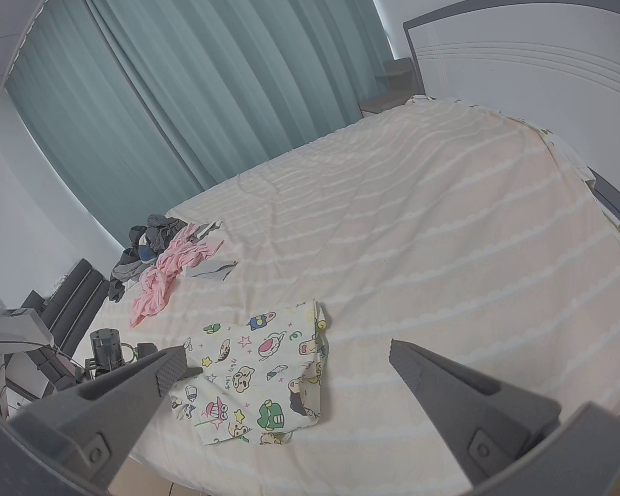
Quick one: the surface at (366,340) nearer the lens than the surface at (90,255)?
Yep.
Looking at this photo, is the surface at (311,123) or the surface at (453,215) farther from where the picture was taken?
The surface at (311,123).
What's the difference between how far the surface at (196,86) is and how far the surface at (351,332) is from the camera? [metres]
0.794m.
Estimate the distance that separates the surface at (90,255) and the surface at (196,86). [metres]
2.216m.
